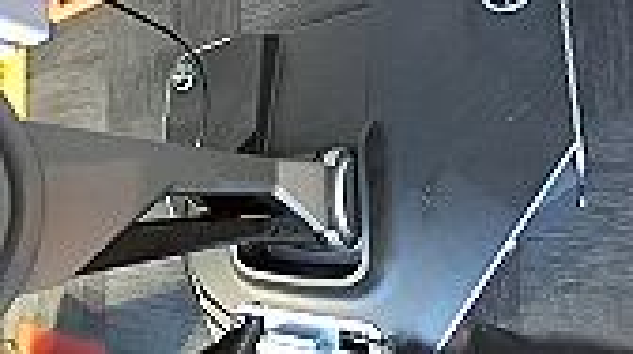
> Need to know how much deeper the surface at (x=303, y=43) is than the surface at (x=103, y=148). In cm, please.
about 42.1 centimeters
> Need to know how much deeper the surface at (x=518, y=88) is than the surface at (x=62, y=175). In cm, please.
about 23.3 centimeters
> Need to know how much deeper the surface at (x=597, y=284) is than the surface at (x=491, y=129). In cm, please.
about 17.8 centimeters
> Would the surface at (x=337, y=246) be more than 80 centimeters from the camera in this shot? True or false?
false
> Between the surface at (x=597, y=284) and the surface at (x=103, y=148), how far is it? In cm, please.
about 74.9 centimeters
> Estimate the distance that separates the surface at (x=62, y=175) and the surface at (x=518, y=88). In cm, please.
about 43.7 centimeters
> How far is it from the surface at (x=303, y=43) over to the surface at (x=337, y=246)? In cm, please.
about 37.6 centimeters
